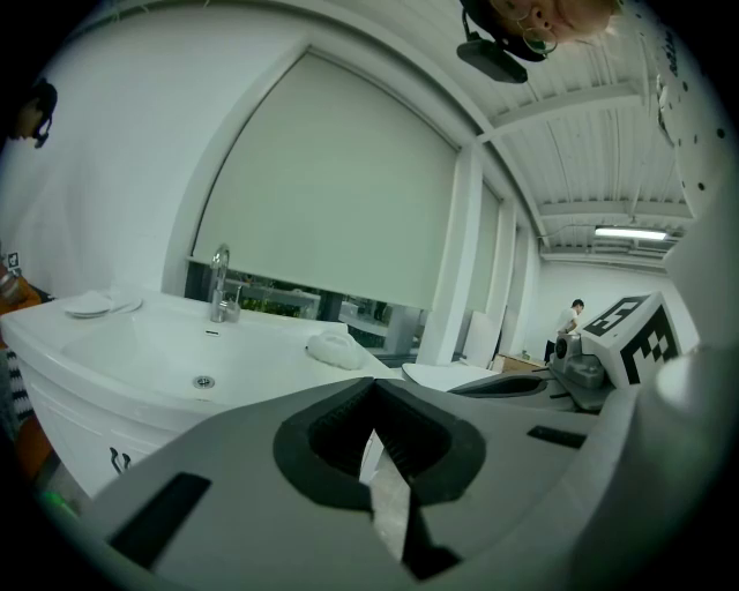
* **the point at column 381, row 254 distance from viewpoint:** 102.4 centimeters
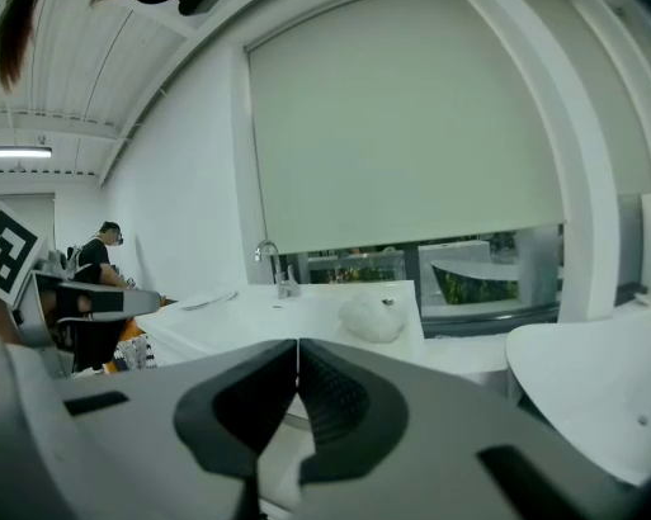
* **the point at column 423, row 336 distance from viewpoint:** 37.9 centimeters
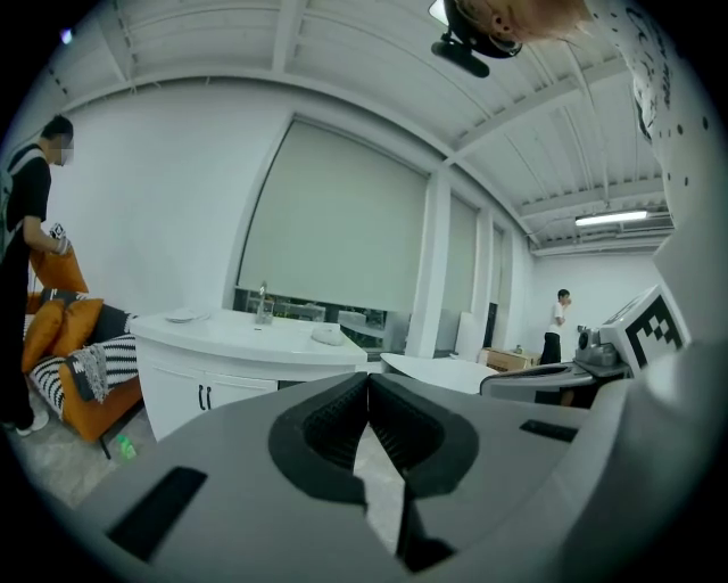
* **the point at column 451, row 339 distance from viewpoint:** 219.4 centimeters
